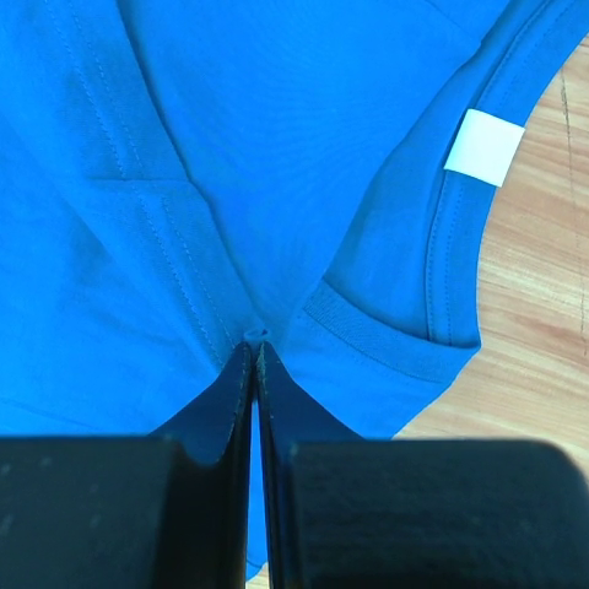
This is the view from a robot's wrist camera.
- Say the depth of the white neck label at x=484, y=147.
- 19.0 cm
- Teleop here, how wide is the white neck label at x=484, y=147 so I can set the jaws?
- 2.5 cm
